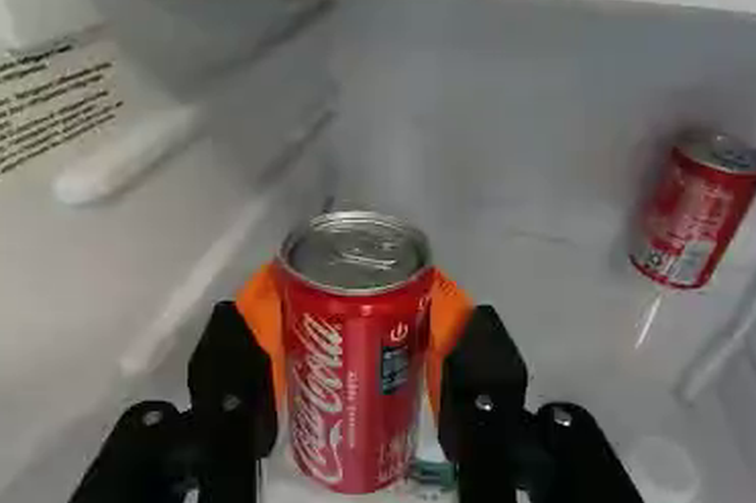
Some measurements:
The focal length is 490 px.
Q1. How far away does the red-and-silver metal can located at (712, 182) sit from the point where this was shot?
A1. 31.6 cm

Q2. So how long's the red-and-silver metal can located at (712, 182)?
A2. 11.2 cm

